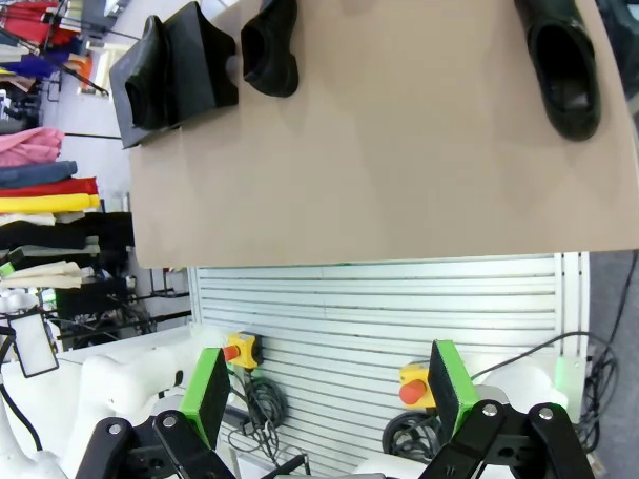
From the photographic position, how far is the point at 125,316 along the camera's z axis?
3.102 metres

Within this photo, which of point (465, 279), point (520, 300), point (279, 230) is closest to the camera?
point (520, 300)

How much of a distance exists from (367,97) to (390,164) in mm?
117

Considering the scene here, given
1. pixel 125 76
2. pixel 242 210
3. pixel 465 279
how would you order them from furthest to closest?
pixel 125 76 → pixel 242 210 → pixel 465 279

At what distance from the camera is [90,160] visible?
11.882ft

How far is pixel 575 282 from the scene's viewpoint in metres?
0.512

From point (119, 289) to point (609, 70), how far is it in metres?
3.370

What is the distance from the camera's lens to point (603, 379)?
0.987m

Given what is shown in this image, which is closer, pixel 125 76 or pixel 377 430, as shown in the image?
pixel 377 430

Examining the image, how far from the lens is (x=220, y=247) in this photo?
812 millimetres

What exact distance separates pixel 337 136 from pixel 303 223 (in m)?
0.163

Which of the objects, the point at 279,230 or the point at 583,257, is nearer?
the point at 583,257

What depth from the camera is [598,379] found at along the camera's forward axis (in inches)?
39.03

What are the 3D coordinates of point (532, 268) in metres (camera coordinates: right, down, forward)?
(0.348, 0.047, 0.558)

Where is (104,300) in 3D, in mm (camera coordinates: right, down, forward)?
(-1778, 503, 2790)

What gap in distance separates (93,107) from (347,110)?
413.7 centimetres

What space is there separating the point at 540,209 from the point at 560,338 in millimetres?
251

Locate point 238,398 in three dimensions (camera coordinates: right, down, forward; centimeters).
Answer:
(-23.1, 45.0, 100.1)

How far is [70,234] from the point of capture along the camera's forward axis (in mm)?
1722

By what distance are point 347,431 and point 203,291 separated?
58.1 cm

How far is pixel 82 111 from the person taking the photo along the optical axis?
381.2 cm

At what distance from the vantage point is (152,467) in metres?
0.078

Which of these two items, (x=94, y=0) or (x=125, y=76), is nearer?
(x=125, y=76)
